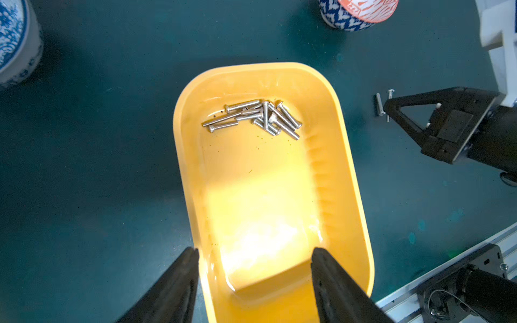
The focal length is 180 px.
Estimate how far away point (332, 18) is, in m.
0.228
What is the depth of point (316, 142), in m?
0.222
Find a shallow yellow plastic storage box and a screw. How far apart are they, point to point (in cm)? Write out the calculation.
Shallow yellow plastic storage box: pixel (273, 197), depth ≈ 22.3 cm
Screw: pixel (212, 128), depth ≈ 20.6 cm
Offset across the image ≈ 10.5 cm
Depth offset = 22.3 - 20.6 = 1.7 cm
Distance = sqrt(offset across the image^2 + depth offset^2) = sqrt(10.5^2 + 1.7^2) = 10.6 cm
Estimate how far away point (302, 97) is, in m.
0.213
